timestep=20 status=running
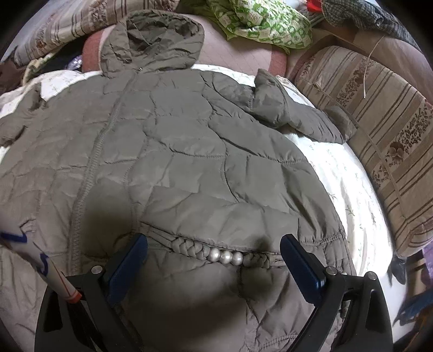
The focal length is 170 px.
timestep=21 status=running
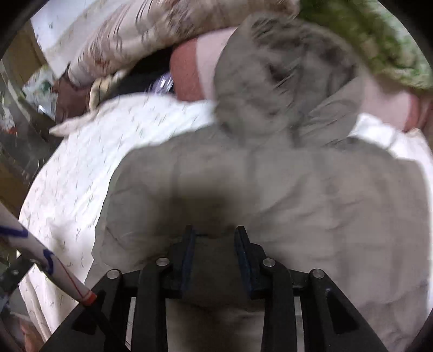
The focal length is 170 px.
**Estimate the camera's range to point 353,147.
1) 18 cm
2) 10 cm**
1)

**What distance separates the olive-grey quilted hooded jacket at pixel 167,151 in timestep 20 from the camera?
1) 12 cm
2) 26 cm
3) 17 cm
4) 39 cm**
3)

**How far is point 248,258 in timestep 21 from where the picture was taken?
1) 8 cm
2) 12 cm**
1)

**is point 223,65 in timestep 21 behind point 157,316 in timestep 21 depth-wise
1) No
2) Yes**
2)

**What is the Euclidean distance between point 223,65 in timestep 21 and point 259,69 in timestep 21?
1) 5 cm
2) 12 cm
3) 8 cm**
1)

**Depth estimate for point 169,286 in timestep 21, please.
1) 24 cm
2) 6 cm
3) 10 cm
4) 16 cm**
2)

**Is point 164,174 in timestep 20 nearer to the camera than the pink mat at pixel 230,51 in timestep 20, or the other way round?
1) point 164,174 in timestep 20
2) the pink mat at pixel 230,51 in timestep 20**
1)

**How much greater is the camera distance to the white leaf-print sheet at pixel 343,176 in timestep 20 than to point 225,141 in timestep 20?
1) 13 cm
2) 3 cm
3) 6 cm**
3)

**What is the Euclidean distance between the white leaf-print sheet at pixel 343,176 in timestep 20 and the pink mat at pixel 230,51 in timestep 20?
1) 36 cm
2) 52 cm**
2)

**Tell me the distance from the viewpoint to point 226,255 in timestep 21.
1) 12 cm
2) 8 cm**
1)

